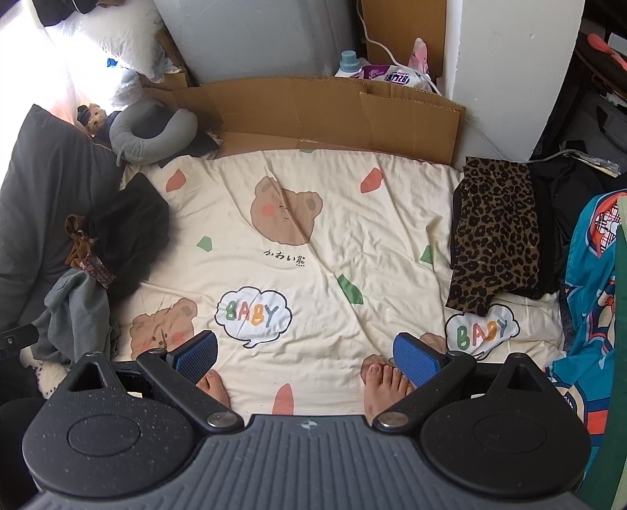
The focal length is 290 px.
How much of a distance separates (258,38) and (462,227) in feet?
2.19

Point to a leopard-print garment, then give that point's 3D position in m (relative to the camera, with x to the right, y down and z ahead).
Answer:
(493, 235), at (0.366, -0.060, 0.494)

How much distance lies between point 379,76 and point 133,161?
28.91 inches

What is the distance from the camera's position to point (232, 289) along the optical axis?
2.073 ft

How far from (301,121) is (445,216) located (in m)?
0.48

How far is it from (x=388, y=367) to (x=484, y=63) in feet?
2.04

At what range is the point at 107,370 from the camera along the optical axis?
0.223 ft

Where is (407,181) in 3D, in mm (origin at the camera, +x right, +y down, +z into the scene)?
(232, -201, 647)

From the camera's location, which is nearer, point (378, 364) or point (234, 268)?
point (378, 364)

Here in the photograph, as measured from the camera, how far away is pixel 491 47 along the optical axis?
0.35m

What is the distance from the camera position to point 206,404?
0.06m

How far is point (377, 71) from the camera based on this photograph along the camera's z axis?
561 millimetres

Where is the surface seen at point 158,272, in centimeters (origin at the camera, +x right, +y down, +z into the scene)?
(-39.7, 1.8, 68.5)

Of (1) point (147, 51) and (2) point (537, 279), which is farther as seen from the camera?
(1) point (147, 51)

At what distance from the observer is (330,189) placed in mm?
692

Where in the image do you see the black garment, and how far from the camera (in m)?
(129, 235), 0.635 m

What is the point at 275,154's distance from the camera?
772mm

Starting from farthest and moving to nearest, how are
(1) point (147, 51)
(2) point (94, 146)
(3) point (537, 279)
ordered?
1. (2) point (94, 146)
2. (1) point (147, 51)
3. (3) point (537, 279)

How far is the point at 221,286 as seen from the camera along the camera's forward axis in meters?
0.64
